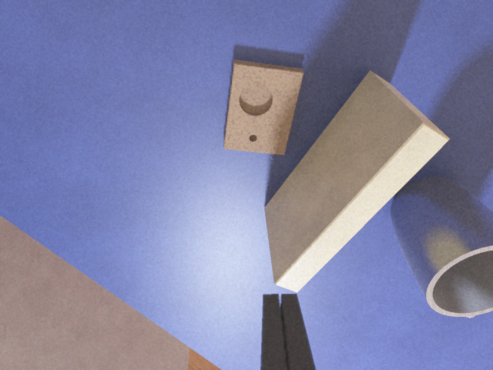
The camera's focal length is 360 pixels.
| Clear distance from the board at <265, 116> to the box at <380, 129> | 1.6 cm |
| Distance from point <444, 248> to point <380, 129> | 9.4 cm |
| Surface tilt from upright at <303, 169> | 0 deg |
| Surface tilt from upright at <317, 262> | 90 deg |
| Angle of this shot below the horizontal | 55 deg |
